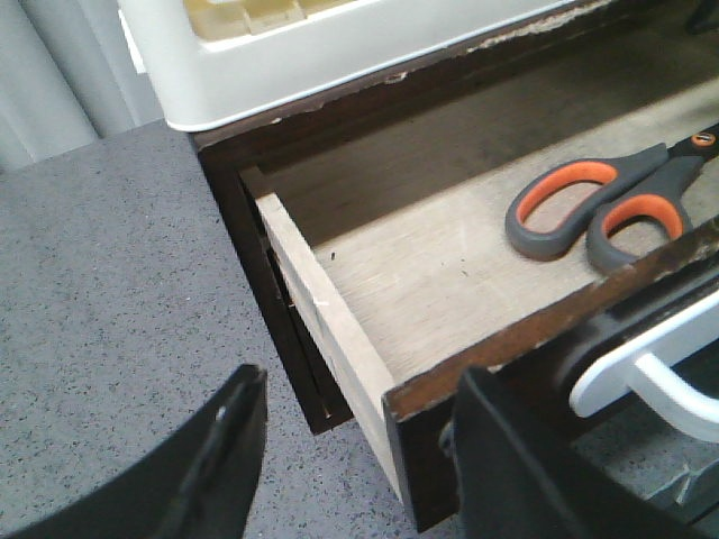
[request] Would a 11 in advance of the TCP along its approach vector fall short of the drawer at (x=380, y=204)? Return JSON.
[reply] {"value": false}
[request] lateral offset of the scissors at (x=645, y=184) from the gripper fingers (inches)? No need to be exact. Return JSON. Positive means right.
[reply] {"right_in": 6}
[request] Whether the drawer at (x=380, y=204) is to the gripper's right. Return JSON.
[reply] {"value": true}
